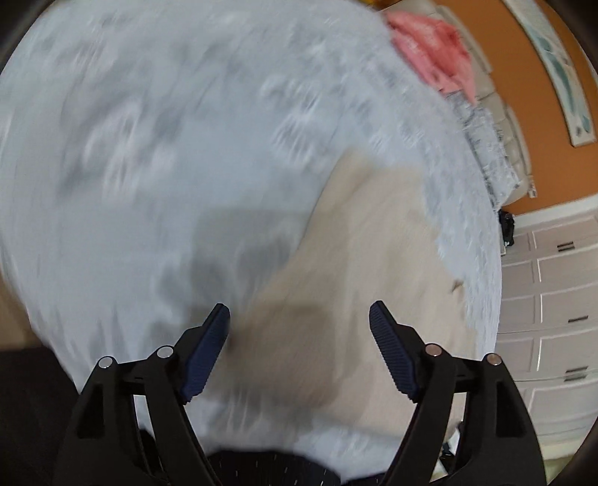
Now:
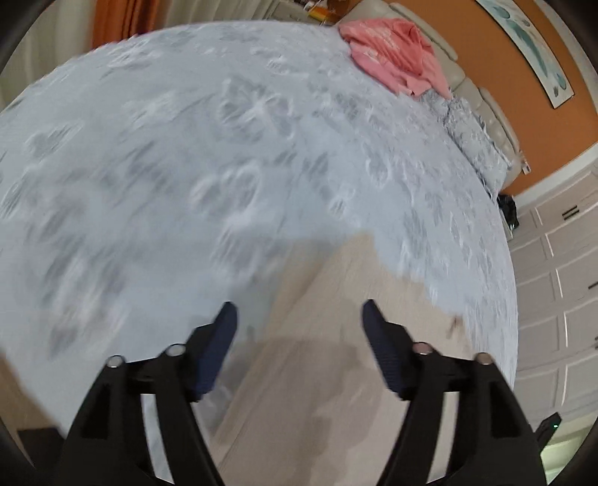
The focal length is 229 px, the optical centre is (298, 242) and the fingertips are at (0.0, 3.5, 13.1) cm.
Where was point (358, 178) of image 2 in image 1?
[391, 132]
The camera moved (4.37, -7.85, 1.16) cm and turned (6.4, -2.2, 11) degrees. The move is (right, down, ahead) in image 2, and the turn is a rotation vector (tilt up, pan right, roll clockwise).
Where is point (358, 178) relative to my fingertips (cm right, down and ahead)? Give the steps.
Same point in image 1: (391, 132)
Lens distortion: too large to triangulate
Depth by eye ≈ 33.3 cm
Right of the camera ≈ 9.2 cm
Down from the camera ≈ -9.9 cm
From the fingertips = (right, down, depth) - fingertips = (9.2, -9.9, 33.3) - (0.0, 3.5, 13.1) = (9.2, -13.4, 20.2) cm
Would closing now pinch that exact spot? no
